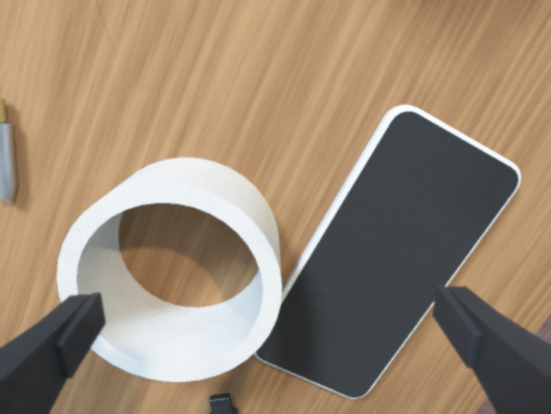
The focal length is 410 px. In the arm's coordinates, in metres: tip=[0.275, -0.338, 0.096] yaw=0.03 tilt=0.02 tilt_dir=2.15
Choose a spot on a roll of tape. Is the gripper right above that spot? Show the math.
Roll of tape: at (154, 321)
Going straight down, the gripper lands at: (269, 180)
Error right in the picture ≈ -0.059 m
Error up in the picture ≈ -0.067 m
Picture right, in the arm's axes = (cos(yaw), sin(yaw)) = (cos(0.03), sin(0.03)) = (1.000, 0.030)
Picture up, in the arm's axes = (-sin(yaw), cos(yaw)) = (-0.030, 1.000)
Move = error right * picture right + error up * picture up = -0.059 * (1.000, 0.030) + (-0.067) * (-0.030, 1.000) = (-0.057, -0.069) m
Goal = tip + move = (0.275, -0.338) + (-0.057, -0.069) = (0.218, -0.407) m
Length of the move = sqrt((-0.057)^2 + (-0.069)^2) = 0.089 m
Lined up (within 0.02 m)? 0.089 >= 0.02, so no
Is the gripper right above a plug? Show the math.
Plug: at (6, 155)
Going straight down, the gripper lands at: (269, 180)
Error right in the picture ≈ -0.122 m
Error up in the picture ≈ 0.016 m
Picture right, in the arm's axes = (cos(yaw), sin(yaw)) = (cos(0.03), sin(0.03)) = (1.000, 0.030)
Picture up, in the arm's axes = (-sin(yaw), cos(yaw)) = (-0.030, 1.000)
Move = error right * picture right + error up * picture up = -0.122 * (1.000, 0.030) + 0.016 * (-0.030, 1.000) = (-0.122, 0.012) m
Goal = tip + move = (0.275, -0.338) + (-0.122, 0.012) = (0.153, -0.326) m
Length of the move = sqrt((-0.122)^2 + 0.012^2) = 0.123 m
Lined up (within 0.02 m)? 0.123 >= 0.02, so no
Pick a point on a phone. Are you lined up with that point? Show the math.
Phone: at (385, 250)
Going straight down, the gripper lands at: (269, 180)
Error right in the picture ≈ 0.058 m
Error up in the picture ≈ -0.036 m
Picture right, in the arm's axes = (cos(yaw), sin(yaw)) = (cos(0.03), sin(0.03)) = (1.000, 0.030)
Picture up, in the arm's axes = (-sin(yaw), cos(yaw)) = (-0.030, 1.000)
Move = error right * picture right + error up * picture up = 0.058 * (1.000, 0.030) + (-0.036) * (-0.030, 1.000) = (0.059, -0.034) m
Goal = tip + move = (0.275, -0.338) + (0.059, -0.034) = (0.334, -0.372) m
Length of the move = sqrt(0.059^2 + (-0.034)^2) = 0.068 m
Lined up (within 0.02 m)? 0.068 >= 0.02, so no
